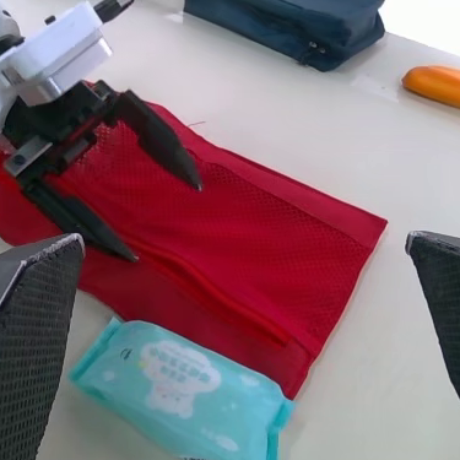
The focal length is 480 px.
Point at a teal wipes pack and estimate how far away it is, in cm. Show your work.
Location: (210, 410)
Edges: (87, 353), (277, 445)
Size in pixels = √((277 - 87)² + (445 - 353)²) = 211 px
True size ≈ 10.0 cm
Depth = focal length × true size / size in pixels = 480 × 10.0 / 211 = 22.7 cm
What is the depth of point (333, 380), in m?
0.250
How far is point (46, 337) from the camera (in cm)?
8.1
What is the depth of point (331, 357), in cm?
26.1
